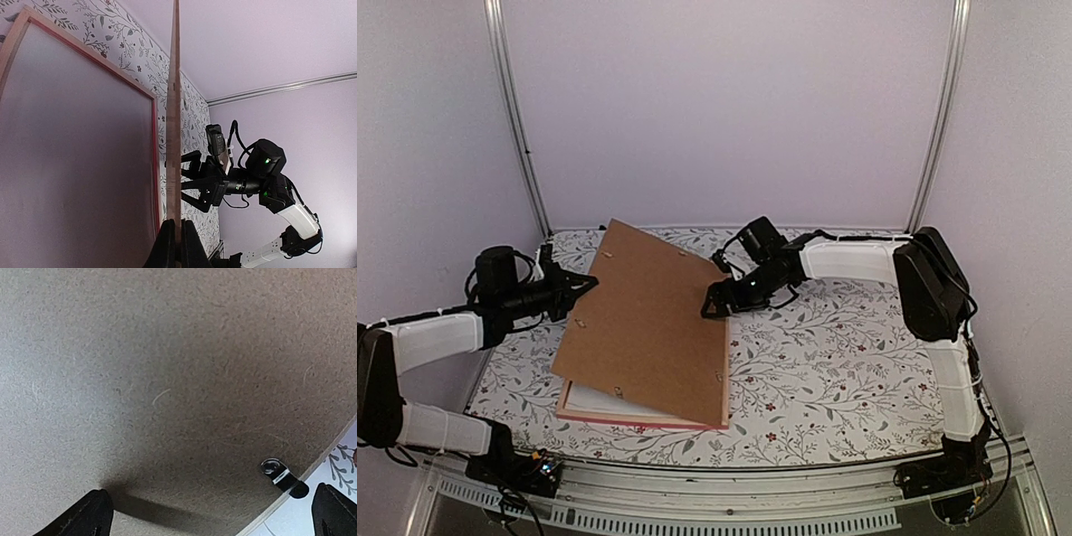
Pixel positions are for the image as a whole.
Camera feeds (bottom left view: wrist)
(1) Before approaching the black clip seen at 282,477, how far must I move horizontally and vertically to be lined up (millimetres)?
Solution: right: 25 and up: 18
(2) Before approaching the board seen at 191,329, how far must I move horizontally and vertically to be lined up (millimetres)?
Solution: left: 6 and up: 67
(3) How far must you still advance to be level with the board seen at 191,329 (millimetres)? Leave out the unit.
Solution: 10
